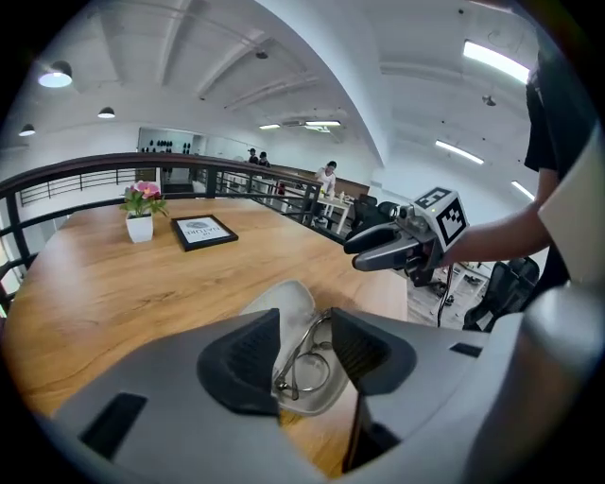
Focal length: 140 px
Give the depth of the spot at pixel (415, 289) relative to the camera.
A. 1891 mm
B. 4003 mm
A.
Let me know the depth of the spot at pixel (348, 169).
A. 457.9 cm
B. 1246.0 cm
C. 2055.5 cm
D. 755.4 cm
A.
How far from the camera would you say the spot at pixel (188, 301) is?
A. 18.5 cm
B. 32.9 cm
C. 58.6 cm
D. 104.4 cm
A.
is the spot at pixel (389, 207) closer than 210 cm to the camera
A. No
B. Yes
B.
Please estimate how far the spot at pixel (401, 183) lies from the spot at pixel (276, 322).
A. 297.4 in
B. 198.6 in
B.
